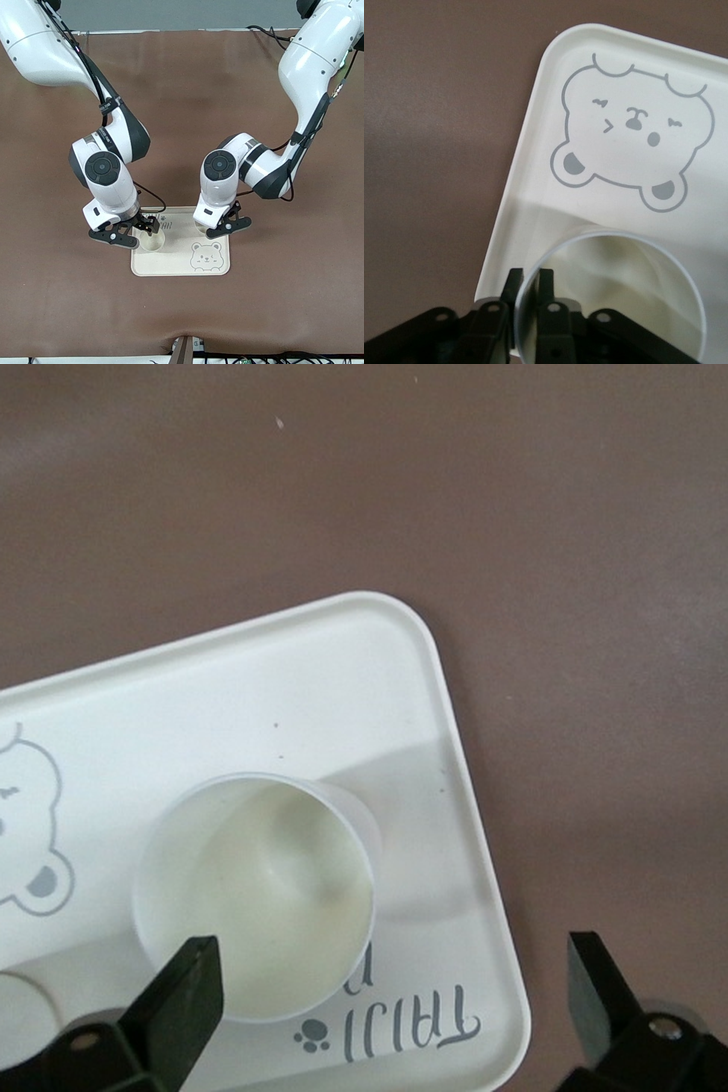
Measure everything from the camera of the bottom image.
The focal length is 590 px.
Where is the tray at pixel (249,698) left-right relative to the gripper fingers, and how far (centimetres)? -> left 7.1
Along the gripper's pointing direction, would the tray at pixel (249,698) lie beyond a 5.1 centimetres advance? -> Yes
